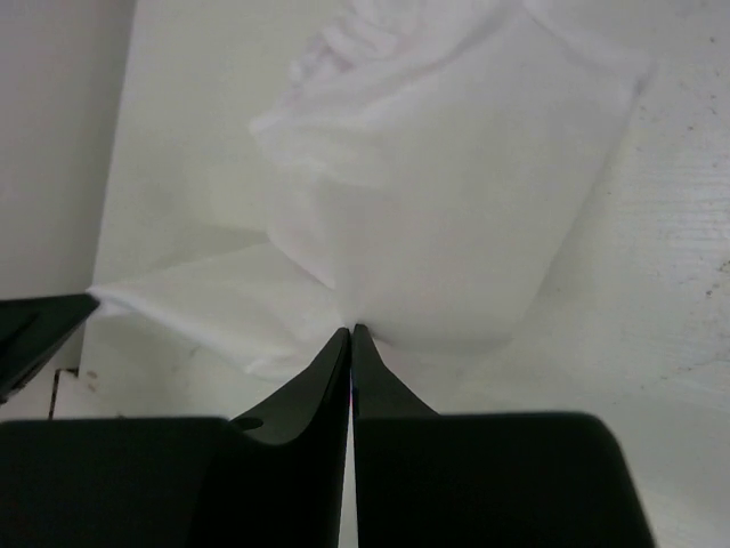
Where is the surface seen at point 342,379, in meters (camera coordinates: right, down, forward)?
(-0.005, 0.022, 0.098)

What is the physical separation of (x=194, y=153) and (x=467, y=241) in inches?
14.27

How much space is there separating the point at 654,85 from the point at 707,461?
0.667ft

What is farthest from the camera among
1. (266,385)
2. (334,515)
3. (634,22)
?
(266,385)

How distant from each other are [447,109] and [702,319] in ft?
0.665

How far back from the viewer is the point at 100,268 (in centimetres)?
63.9

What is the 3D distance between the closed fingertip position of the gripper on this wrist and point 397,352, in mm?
183

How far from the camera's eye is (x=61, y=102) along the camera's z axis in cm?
64.5

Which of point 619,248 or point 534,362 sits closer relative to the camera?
point 619,248

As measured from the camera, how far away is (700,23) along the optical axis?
239 mm

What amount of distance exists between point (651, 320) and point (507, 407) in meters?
0.098

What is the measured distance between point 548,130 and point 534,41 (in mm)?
62

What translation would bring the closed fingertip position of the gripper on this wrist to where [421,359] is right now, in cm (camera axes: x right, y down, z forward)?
(4.3, 3.8, 16.8)

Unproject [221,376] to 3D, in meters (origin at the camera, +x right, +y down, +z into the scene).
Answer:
(-0.148, 0.100, 0.455)

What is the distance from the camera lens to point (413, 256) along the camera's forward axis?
324mm

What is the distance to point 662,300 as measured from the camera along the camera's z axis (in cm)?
24.0

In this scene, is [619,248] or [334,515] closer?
[334,515]

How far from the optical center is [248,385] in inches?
16.94

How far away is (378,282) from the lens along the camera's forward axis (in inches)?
13.35

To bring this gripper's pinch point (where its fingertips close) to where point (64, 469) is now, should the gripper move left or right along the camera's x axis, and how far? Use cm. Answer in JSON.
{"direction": "left", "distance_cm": 1.7}

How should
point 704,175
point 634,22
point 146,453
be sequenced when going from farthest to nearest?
1. point 634,22
2. point 704,175
3. point 146,453

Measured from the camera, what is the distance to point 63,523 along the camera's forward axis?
0.029 m

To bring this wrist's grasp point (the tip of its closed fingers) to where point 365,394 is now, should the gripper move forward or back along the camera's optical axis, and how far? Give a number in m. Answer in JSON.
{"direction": "back", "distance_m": 0.060}

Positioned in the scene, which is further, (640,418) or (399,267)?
(399,267)

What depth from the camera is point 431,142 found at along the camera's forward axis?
323 mm

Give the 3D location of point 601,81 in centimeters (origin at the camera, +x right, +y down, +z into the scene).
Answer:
(14.0, -11.7, 26.4)

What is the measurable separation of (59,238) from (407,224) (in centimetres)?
59.8
